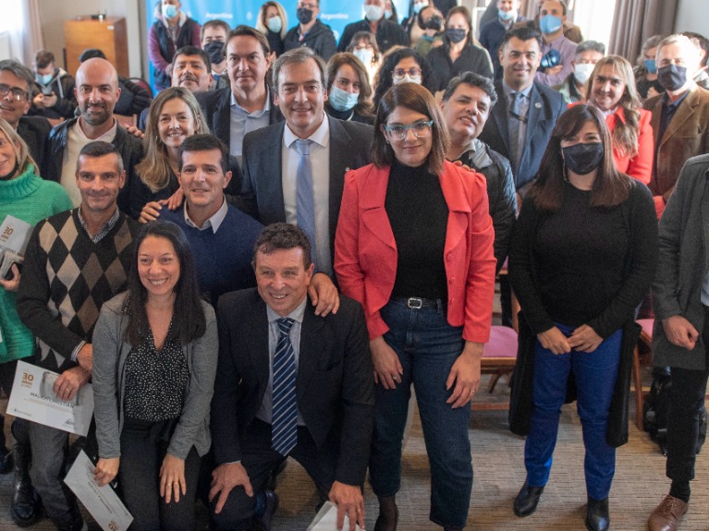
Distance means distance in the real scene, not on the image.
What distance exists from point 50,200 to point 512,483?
2100mm

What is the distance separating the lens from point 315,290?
7.95 ft

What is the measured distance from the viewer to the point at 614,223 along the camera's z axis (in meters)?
2.64

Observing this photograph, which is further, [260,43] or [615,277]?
[260,43]

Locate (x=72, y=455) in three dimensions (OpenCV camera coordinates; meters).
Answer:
(-0.99, 0.67, 2.73)

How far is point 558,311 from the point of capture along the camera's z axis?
277 centimetres

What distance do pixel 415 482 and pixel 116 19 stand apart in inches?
356

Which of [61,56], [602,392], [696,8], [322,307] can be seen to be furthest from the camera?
[61,56]

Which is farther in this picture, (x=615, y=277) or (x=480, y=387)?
(x=480, y=387)

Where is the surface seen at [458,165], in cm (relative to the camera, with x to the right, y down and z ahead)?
(32, -31, 254)

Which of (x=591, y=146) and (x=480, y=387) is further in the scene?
(x=480, y=387)

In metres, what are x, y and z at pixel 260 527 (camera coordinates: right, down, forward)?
(-0.34, 0.93, 2.83)

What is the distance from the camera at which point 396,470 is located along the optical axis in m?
2.73

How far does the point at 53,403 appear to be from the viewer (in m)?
2.48

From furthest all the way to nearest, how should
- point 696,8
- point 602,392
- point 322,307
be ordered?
1. point 696,8
2. point 602,392
3. point 322,307

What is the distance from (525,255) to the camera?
108 inches

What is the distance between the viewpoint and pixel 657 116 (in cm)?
414

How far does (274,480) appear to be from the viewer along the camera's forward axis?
10.2 feet

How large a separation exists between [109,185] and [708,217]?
1.94 m

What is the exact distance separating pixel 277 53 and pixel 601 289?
184 inches

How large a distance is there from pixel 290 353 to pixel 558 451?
1.59m

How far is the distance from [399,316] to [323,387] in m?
0.32

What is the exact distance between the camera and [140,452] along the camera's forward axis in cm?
249
